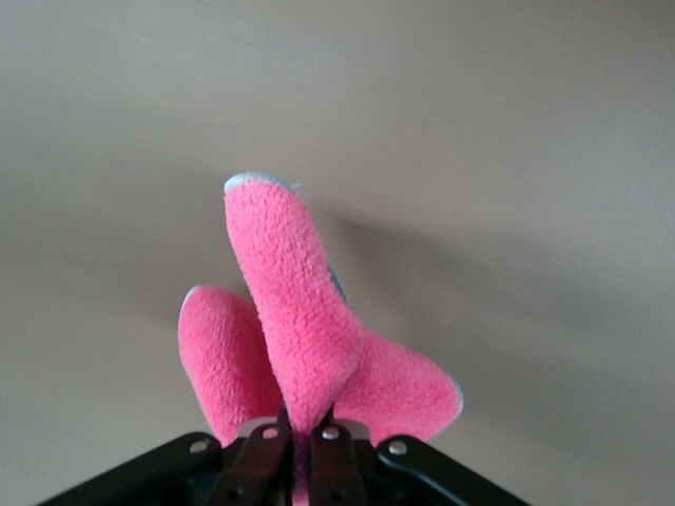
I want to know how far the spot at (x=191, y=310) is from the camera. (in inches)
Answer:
About 8.4 in.
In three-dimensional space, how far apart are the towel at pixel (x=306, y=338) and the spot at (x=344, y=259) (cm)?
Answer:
About 14.6 cm.
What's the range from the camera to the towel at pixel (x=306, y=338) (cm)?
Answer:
About 14.8 cm.
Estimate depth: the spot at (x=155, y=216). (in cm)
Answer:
About 29.6 cm.
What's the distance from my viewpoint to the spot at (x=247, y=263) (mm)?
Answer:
About 158 mm.
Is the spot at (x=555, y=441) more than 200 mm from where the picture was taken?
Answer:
Yes.
